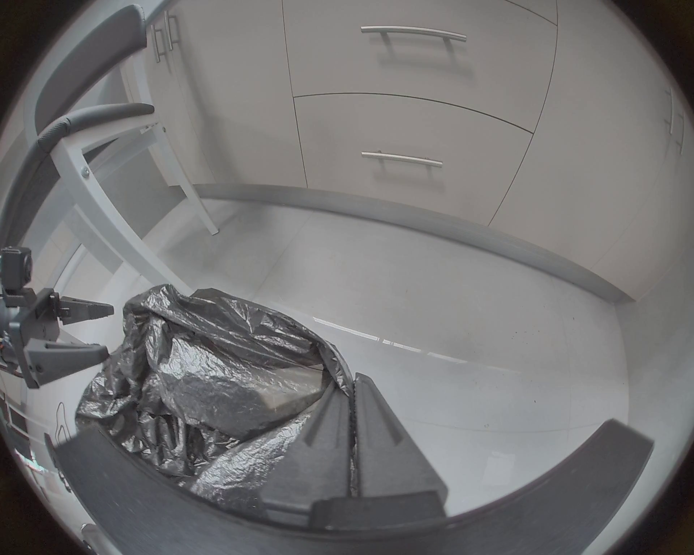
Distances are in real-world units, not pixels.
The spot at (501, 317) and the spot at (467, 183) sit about 30.8 cm from each other.
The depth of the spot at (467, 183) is 31.3 cm.
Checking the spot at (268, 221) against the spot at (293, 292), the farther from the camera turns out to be the spot at (268, 221).
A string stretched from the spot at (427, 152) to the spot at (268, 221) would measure 49.1 cm.
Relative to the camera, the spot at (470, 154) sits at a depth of 26.7 cm.
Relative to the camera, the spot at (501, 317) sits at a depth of 35.2 cm.
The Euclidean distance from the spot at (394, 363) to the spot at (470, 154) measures 41.2 cm.
